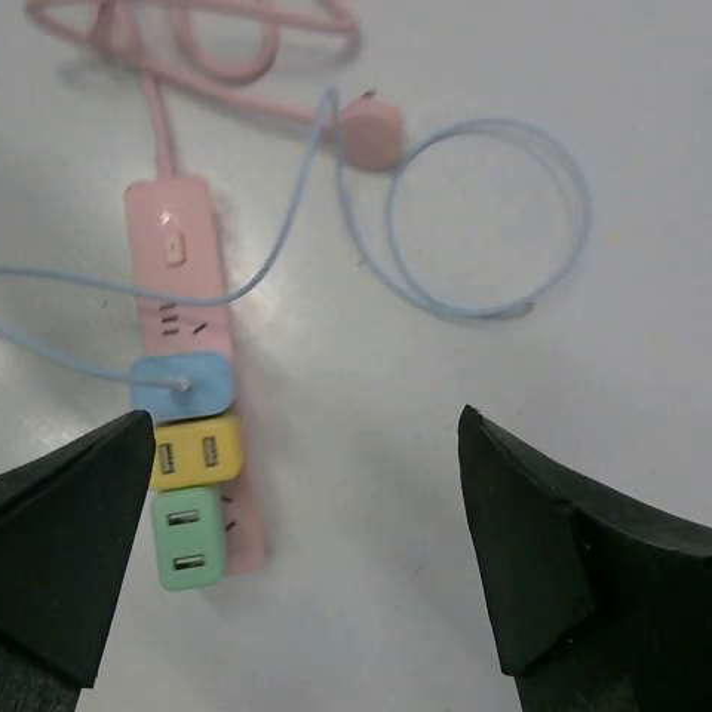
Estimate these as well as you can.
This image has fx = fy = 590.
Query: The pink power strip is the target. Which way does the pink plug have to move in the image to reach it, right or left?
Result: Left
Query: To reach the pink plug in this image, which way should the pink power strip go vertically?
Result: Up
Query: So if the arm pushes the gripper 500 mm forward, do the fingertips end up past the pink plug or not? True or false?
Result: True
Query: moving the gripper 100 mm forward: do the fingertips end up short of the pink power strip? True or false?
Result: True
